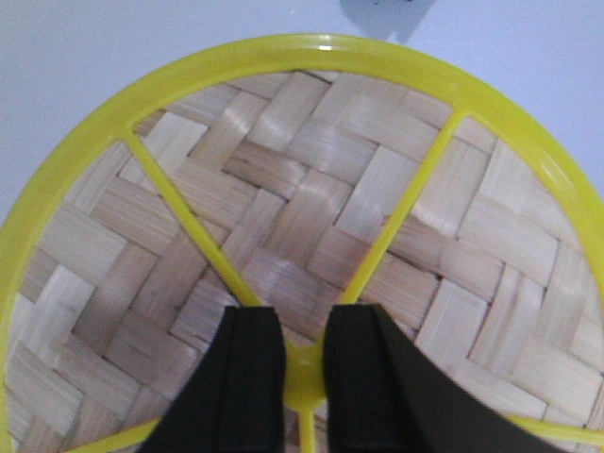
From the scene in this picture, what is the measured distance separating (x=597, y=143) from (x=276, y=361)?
1.122 ft

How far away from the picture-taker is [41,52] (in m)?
0.42

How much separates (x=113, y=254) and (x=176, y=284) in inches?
0.95

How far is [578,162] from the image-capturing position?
0.34m

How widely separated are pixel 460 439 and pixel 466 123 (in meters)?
0.12

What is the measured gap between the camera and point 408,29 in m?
0.39

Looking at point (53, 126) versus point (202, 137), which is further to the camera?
point (53, 126)

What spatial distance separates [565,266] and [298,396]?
0.09m

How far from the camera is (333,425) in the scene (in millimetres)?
85

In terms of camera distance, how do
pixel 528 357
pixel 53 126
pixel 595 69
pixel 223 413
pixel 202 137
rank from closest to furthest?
1. pixel 223 413
2. pixel 528 357
3. pixel 202 137
4. pixel 595 69
5. pixel 53 126

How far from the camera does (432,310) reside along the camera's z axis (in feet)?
0.46

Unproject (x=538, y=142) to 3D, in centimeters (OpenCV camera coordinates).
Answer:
(8.1, -2.5, 15.9)

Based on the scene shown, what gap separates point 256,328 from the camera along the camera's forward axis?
103 mm

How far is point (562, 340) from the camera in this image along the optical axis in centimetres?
14.1

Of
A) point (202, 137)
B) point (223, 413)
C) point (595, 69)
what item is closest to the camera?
point (223, 413)

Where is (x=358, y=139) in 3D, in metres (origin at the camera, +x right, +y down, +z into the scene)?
(0.020, -0.026, 0.158)

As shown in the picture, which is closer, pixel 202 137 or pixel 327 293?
pixel 327 293

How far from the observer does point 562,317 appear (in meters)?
0.14

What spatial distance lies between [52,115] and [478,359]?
38.9 centimetres

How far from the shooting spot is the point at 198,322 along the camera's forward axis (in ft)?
0.45

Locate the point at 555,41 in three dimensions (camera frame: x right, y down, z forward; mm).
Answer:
(201, -136, 368)

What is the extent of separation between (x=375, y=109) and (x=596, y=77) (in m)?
0.29

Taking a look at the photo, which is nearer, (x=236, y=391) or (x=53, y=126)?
(x=236, y=391)
